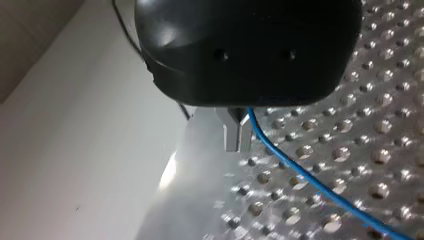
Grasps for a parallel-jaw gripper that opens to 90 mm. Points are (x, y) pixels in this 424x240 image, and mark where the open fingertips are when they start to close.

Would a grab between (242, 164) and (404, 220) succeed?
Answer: Yes

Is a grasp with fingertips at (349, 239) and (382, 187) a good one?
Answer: No

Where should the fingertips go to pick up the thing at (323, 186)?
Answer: [[245, 153], [404, 232]]

